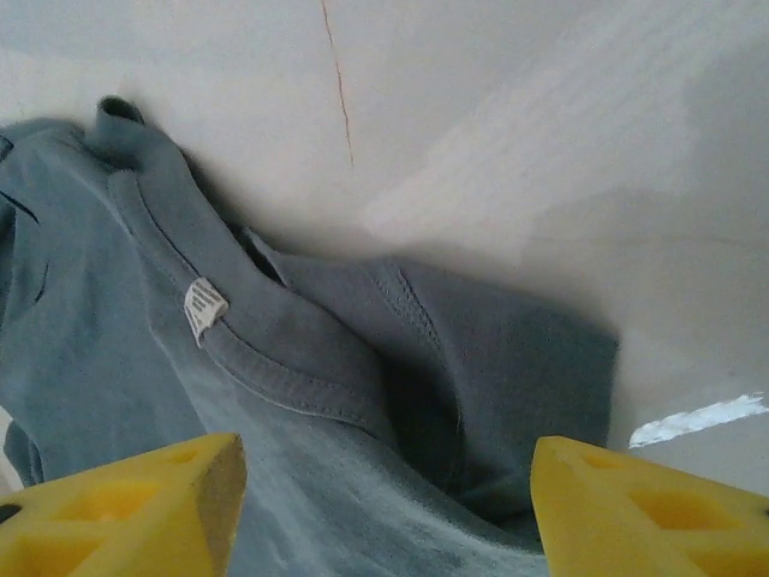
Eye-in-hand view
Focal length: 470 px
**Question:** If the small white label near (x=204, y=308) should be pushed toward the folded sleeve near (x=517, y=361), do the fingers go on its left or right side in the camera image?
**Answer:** Left.

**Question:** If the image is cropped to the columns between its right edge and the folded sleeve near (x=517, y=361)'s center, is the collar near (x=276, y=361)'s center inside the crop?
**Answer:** No.

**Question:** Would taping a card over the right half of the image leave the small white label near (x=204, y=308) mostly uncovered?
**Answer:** Yes.

